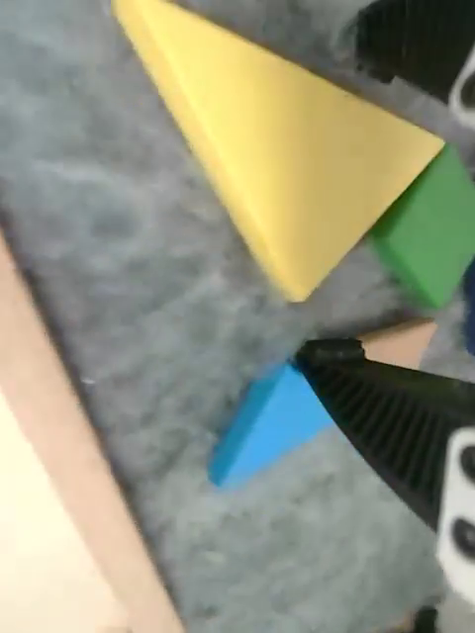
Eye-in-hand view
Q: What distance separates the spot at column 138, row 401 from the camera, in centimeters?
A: 9.9 cm
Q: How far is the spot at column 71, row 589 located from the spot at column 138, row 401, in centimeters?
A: 4.4 cm
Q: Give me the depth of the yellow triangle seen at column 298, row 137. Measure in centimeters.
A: 9.4 cm
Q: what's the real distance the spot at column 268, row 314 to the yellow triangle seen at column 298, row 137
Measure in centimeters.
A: 4.2 cm
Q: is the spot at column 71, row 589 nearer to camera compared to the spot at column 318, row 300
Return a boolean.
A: true
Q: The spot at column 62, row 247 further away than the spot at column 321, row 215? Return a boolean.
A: false
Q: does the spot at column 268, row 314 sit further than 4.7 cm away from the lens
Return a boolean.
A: true
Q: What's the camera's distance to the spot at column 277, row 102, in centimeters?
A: 8.9 cm
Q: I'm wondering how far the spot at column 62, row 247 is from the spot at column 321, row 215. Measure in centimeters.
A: 5.6 cm
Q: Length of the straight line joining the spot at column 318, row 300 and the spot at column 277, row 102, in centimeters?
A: 5.3 cm
